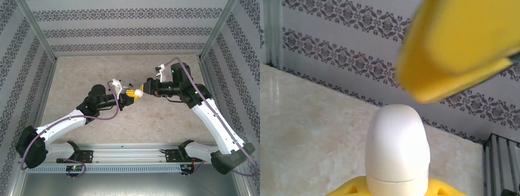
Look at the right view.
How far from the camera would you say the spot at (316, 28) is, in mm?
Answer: Relative to the camera, the spot at (316, 28) sits at a depth of 733 mm.
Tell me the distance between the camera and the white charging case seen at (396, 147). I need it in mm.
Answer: Along the camera's viewing axis, the white charging case seen at (396, 147) is 72 mm out.
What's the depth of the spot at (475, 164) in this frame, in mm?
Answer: The spot at (475, 164) lies at roughly 559 mm from the camera.
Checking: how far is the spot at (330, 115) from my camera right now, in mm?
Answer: Looking through the camera, the spot at (330, 115) is about 607 mm away.
